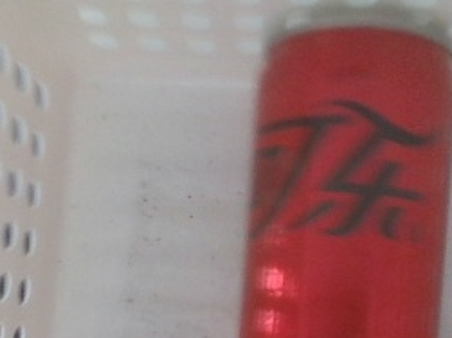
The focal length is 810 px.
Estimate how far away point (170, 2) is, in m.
0.222
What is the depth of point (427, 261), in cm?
21.8
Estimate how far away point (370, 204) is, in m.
0.211
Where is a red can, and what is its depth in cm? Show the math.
Pixel: (359, 88)
Edges: (246, 277), (438, 292)
Span in pixels = sqrt((438 - 246)^2 + (292 - 277)^2) = 193 px
Actual span ≈ 5.2 cm
Depth = focal length * actual span / span in pixels = 810 * 5.2 / 193 = 21.8 cm
